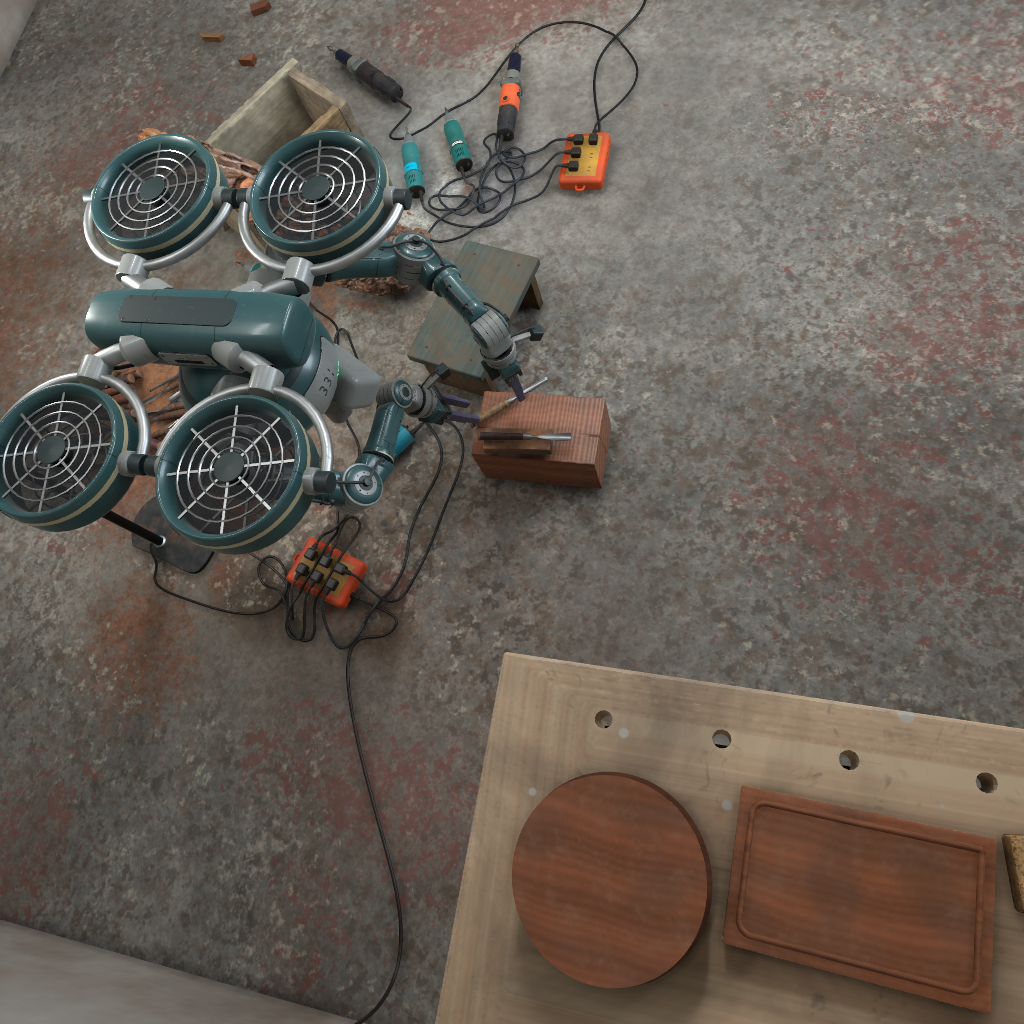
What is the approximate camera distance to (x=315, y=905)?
1.72 metres

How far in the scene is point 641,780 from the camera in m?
0.82

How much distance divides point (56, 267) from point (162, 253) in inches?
54.49

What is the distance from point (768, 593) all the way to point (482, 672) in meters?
0.63

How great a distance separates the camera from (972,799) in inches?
30.17

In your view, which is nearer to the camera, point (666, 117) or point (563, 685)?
point (563, 685)

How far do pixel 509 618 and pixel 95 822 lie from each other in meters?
1.05

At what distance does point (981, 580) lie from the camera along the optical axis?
5.436 ft

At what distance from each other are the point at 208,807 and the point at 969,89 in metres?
2.50

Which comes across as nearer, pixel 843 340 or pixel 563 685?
pixel 563 685

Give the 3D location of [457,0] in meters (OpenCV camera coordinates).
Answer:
(-0.169, -1.585, 2.561)

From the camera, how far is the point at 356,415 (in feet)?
6.93

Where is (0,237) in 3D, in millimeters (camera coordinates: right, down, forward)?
(-1630, -875, 2634)

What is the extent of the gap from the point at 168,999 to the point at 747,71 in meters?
2.54

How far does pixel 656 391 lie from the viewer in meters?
1.96

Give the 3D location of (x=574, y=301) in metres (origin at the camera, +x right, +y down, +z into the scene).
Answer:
(0.158, -0.532, 2.090)

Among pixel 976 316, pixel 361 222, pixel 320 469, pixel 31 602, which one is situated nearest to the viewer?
pixel 320 469

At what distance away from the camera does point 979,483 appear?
1.72 metres

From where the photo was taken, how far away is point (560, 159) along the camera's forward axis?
225.8 cm

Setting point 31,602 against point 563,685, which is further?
point 31,602

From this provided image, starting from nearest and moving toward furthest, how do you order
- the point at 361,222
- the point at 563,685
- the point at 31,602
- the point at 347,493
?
the point at 563,685 < the point at 361,222 < the point at 347,493 < the point at 31,602

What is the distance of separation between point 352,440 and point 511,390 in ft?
1.38

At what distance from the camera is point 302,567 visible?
6.318 feet
